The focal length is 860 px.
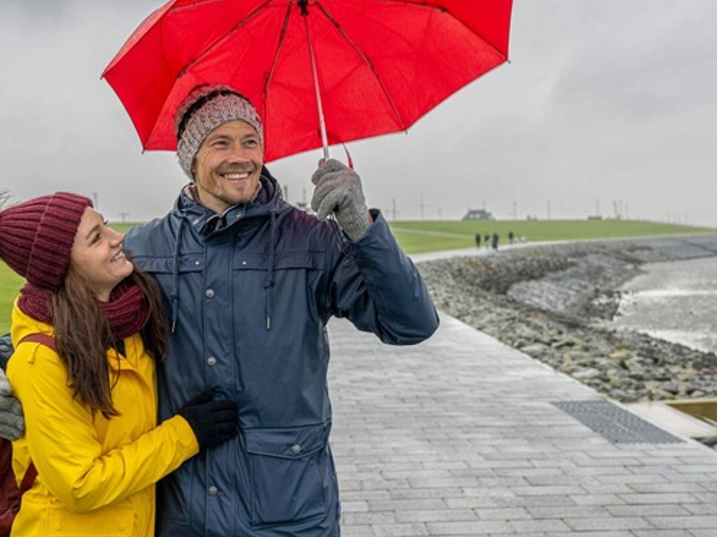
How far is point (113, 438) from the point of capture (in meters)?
2.43

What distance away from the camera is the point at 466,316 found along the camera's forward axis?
20.9 meters

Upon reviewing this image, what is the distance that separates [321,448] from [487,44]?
1766mm

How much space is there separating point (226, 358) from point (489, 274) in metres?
40.3

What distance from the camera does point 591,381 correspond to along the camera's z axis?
36.9 feet

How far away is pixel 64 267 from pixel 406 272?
95 centimetres

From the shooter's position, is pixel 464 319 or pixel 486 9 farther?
pixel 464 319

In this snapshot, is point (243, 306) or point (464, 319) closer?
point (243, 306)

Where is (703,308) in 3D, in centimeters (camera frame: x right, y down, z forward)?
(1258, 145, 3104)

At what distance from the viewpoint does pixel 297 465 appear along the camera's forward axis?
2516 mm

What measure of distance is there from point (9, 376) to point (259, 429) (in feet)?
2.26

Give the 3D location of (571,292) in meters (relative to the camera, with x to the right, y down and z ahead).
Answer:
(10.09, 1.13, 40.46)

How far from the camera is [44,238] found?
2.40 m

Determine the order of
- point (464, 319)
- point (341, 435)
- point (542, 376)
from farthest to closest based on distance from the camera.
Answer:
point (464, 319), point (542, 376), point (341, 435)

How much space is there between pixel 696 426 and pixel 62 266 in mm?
7482

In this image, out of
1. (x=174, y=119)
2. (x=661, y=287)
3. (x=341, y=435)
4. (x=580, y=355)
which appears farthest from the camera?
(x=661, y=287)

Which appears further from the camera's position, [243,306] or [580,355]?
[580,355]

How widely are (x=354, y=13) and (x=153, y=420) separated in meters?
1.62

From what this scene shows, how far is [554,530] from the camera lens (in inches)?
211

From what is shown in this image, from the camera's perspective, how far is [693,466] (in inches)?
264

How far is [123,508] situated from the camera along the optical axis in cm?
242

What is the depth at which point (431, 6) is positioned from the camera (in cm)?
323

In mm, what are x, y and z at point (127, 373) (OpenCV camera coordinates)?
(-644, 292, 2441)
